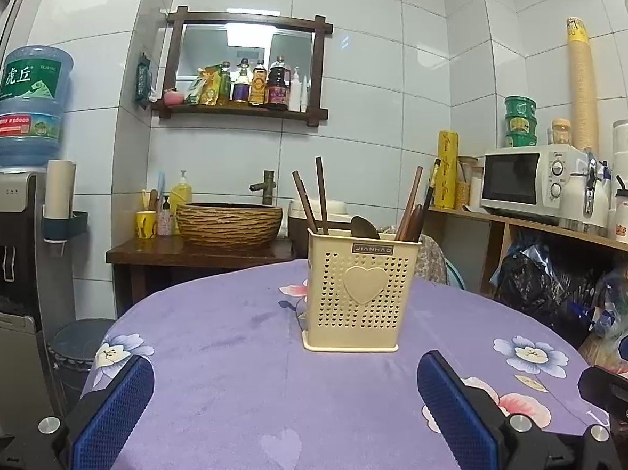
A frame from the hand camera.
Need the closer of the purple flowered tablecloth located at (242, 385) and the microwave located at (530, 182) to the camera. the purple flowered tablecloth
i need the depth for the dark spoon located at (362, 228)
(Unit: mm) 433 mm
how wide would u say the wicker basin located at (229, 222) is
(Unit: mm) 142 mm
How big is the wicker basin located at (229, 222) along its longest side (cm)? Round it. 35 cm
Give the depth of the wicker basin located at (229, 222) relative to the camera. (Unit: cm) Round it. 101 cm
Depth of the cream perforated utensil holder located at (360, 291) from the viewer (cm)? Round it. 41 cm
